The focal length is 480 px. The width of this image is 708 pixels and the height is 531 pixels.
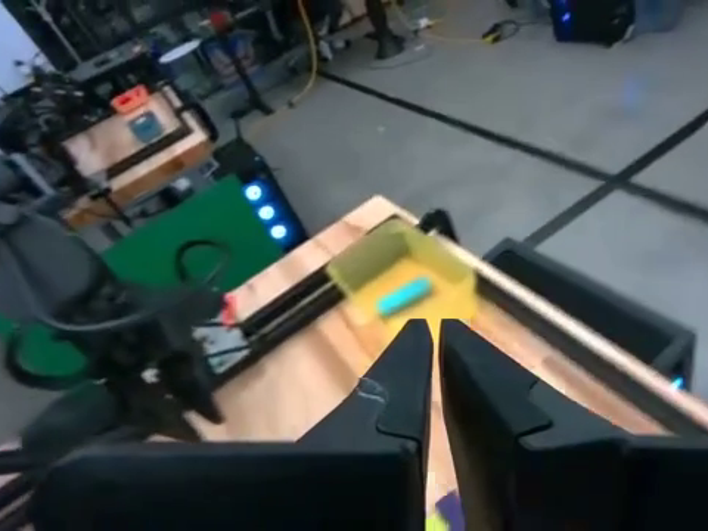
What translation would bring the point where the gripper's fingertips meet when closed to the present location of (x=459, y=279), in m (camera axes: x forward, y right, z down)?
(0.491, 0.114, 0.000)

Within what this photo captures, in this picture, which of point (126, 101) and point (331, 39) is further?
point (331, 39)

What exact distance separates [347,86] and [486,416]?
433.6 centimetres

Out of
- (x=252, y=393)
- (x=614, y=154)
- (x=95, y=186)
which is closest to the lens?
(x=252, y=393)

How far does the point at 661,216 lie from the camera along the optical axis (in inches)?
65.26

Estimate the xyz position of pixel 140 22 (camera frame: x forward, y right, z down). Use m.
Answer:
(3.902, -1.666, -1.911)

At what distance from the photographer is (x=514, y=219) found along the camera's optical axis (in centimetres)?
198.7

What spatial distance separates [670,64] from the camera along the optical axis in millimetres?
2363

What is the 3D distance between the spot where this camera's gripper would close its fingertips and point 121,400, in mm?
366

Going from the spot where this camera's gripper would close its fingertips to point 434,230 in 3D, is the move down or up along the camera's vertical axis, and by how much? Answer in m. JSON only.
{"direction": "up", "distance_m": 0.069}

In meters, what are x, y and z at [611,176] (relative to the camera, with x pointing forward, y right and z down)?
(1.932, 1.093, -0.379)

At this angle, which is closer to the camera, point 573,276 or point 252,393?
point 252,393

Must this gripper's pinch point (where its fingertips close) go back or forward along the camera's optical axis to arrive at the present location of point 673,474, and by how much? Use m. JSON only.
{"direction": "back", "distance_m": 0.075}

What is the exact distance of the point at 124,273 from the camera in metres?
1.52

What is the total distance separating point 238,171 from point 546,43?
7.846 ft

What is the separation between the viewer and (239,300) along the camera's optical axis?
0.80 metres

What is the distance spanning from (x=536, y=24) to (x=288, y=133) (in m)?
2.08

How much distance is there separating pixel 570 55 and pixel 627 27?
0.35 metres

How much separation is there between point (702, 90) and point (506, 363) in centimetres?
272.3

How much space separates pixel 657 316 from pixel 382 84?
3.39 m

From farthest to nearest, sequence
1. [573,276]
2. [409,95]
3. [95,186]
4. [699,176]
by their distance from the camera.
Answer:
[409,95] > [699,176] > [95,186] > [573,276]

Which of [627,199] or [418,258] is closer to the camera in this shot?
[418,258]

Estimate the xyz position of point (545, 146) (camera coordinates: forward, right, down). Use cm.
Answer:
(228.9, 94.7, -58.8)

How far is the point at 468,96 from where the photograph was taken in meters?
3.04

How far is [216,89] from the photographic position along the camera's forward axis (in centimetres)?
453.4

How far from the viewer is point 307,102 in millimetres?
4218

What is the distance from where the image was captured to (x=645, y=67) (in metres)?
2.45
